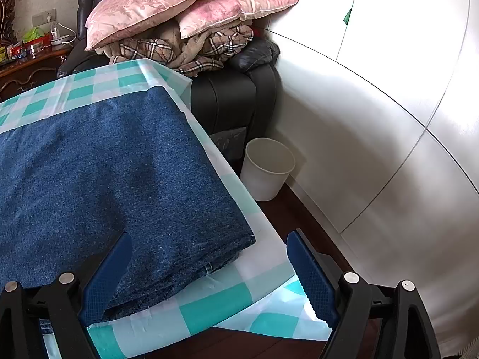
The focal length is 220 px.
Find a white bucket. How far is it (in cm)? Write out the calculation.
Pixel: (269, 162)
Edge pixels: (245, 156), (284, 182)
Apparent size = sqrt((284 - 245)**2 + (182 - 156)**2) = 47 px
Physical size ~ 20.4 cm
Distance from the camera = focal length * physical size / apparent size = 220 * 20.4 / 47 = 95.5 cm
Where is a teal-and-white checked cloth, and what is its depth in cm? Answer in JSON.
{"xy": [213, 298], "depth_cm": 15.0}
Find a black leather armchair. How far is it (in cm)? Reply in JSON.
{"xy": [233, 99], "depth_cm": 79.2}
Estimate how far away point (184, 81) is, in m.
0.566
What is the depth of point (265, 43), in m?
0.787
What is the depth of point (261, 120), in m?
0.929
